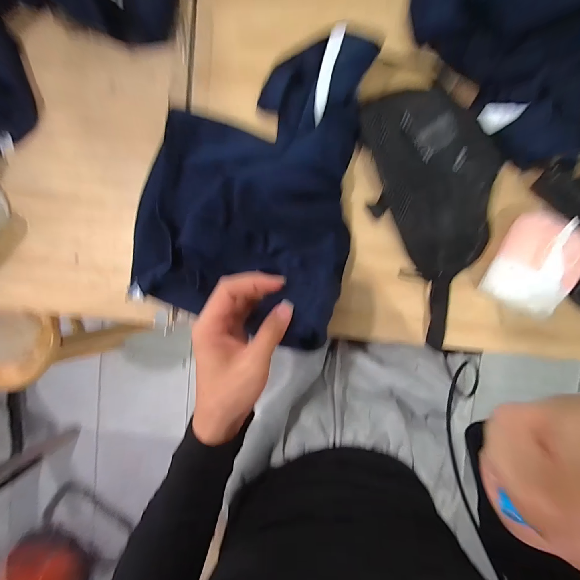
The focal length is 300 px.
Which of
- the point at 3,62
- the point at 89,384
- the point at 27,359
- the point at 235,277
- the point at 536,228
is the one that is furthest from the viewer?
the point at 89,384

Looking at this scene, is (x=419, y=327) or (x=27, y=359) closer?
(x=419, y=327)

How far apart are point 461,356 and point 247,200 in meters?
0.41

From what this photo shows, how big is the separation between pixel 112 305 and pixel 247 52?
435 millimetres

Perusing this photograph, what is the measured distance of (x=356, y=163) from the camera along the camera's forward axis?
44.1cm

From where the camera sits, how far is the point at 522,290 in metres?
0.40

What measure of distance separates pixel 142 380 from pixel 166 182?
136.1 cm

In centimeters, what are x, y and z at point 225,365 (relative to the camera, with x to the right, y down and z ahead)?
(-5.7, 6.7, 26.6)

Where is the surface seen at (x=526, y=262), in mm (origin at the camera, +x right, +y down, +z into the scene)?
(314, -36, 395)

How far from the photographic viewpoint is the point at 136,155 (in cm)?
46.1

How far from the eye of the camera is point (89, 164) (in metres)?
0.47

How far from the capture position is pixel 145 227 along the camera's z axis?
45.2 centimetres

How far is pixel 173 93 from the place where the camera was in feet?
1.49

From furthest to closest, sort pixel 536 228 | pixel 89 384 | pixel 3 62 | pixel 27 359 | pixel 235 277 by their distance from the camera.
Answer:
1. pixel 89 384
2. pixel 27 359
3. pixel 3 62
4. pixel 536 228
5. pixel 235 277

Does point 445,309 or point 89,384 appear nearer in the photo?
point 445,309

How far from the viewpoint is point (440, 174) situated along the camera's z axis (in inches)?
14.56

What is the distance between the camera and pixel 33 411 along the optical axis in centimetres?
138.9

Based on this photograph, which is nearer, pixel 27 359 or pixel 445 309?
pixel 445 309

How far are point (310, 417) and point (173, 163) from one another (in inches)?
16.13

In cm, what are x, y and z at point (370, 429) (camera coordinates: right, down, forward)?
(10.7, 18.5, 39.7)

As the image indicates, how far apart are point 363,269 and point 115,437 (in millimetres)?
1622

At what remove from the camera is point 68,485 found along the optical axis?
1496mm

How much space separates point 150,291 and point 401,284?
37.3 centimetres
